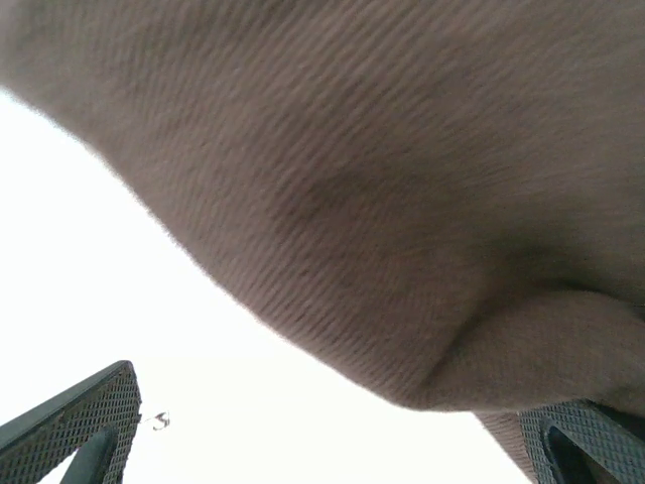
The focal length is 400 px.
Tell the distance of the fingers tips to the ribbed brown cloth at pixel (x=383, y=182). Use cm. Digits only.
5.8
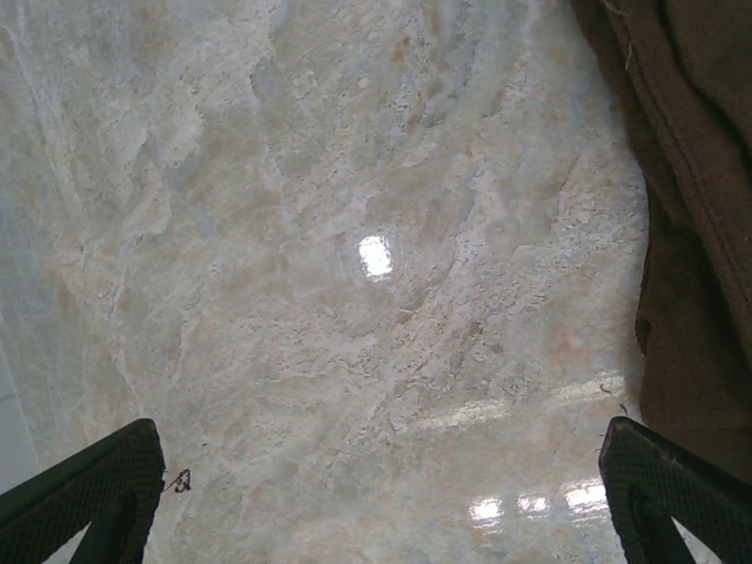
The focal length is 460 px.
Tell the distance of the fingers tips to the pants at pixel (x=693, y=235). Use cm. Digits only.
15.5
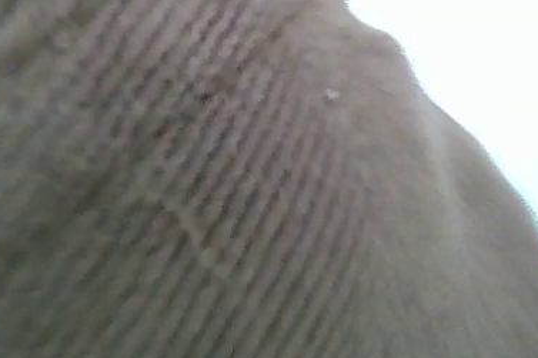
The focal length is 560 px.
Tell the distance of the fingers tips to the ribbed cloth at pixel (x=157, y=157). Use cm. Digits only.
4.8
